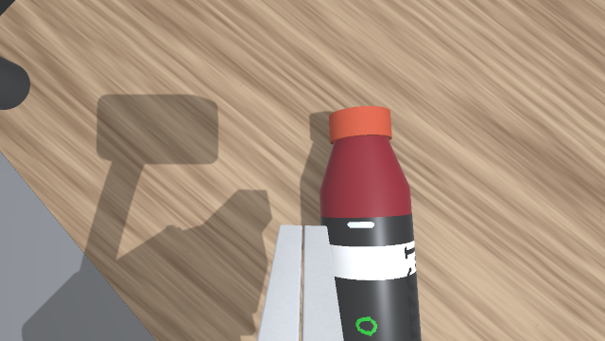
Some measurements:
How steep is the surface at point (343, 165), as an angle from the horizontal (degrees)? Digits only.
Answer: 44
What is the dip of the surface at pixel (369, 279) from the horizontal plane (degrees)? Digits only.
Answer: 12
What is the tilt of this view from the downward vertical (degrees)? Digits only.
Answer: 5
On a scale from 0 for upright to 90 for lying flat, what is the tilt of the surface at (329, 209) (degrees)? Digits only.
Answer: 30
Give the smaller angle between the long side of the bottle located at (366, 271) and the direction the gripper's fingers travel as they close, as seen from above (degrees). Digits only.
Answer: 86
